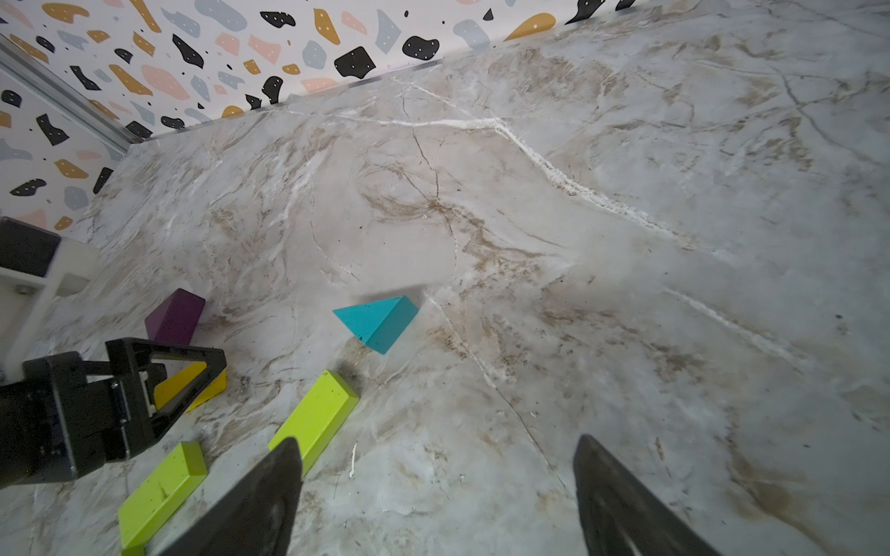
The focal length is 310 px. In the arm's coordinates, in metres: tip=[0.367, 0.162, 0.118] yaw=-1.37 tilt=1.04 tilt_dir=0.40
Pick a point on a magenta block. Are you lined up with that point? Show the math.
Magenta block: at (171, 323)
Going straight down, the gripper lands at: (497, 466)
Offset right in the image ≈ -0.289 m
Offset up in the image ≈ 0.106 m
Image right, in the arm's axes = (cos(yaw), sin(yaw)) = (cos(-1.37), sin(-1.37)) = (0.199, -0.980)
Image up, in the arm's axes = (-sin(yaw), cos(yaw)) = (0.980, 0.199)
Move = offset right × image right + offset up × image up = -0.289 × (0.199, -0.980) + 0.106 × (0.980, 0.199) = (0.046, 0.304) m
Goal = tip + move = (0.367, 0.162) + (0.046, 0.304) = (0.413, 0.466) m
Distance to move = √(0.046² + 0.304²) = 0.307 m
Lined up (within 0.02 m)? 0.307 ≥ 0.02, so no
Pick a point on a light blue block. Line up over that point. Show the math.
Light blue block: at (378, 321)
Going straight down, the gripper lands at: (497, 466)
Offset right in the image ≈ -0.069 m
Offset up in the image ≈ 0.078 m
Image right, in the arm's axes = (cos(yaw), sin(yaw)) = (cos(-1.37), sin(-1.37)) = (0.199, -0.980)
Image up, in the arm's axes = (-sin(yaw), cos(yaw)) = (0.980, 0.199)
Move = offset right × image right + offset up × image up = -0.069 × (0.199, -0.980) + 0.078 × (0.980, 0.199) = (0.063, 0.083) m
Goal = tip + move = (0.367, 0.162) + (0.063, 0.083) = (0.430, 0.245) m
Distance to move = √(0.063² + 0.083²) = 0.104 m
Lined up before moving (within 0.02 m)? 0.104 ≥ 0.02, so no
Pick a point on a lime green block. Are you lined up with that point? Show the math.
Lime green block: at (153, 502)
Going straight down, the gripper lands at: (497, 466)
Offset right in the image ≈ -0.247 m
Offset up in the image ≈ -0.023 m
Image right, in the arm's axes = (cos(yaw), sin(yaw)) = (cos(-1.37), sin(-1.37)) = (0.199, -0.980)
Image up, in the arm's axes = (-sin(yaw), cos(yaw)) = (0.980, 0.199)
Move = offset right × image right + offset up × image up = -0.247 × (0.199, -0.980) + (-0.023) × (0.980, 0.199) = (-0.072, 0.237) m
Goal = tip + move = (0.367, 0.162) + (-0.072, 0.237) = (0.295, 0.399) m
Distance to move = √((-0.072)² + 0.237²) = 0.248 m
Lined up (within 0.02 m)? 0.248 ≥ 0.02, so no
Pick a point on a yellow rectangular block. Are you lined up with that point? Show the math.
Yellow rectangular block: at (171, 387)
Going straight down, the gripper lands at: (497, 466)
Offset right in the image ≈ -0.230 m
Offset up in the image ≈ 0.045 m
Image right, in the arm's axes = (cos(yaw), sin(yaw)) = (cos(-1.37), sin(-1.37)) = (0.199, -0.980)
Image up, in the arm's axes = (-sin(yaw), cos(yaw)) = (0.980, 0.199)
Move = offset right × image right + offset up × image up = -0.230 × (0.199, -0.980) + 0.045 × (0.980, 0.199) = (-0.002, 0.234) m
Goal = tip + move = (0.367, 0.162) + (-0.002, 0.234) = (0.365, 0.396) m
Distance to move = √((-0.002)² + 0.234²) = 0.234 m
Lined up (within 0.02 m)? 0.234 ≥ 0.02, so no
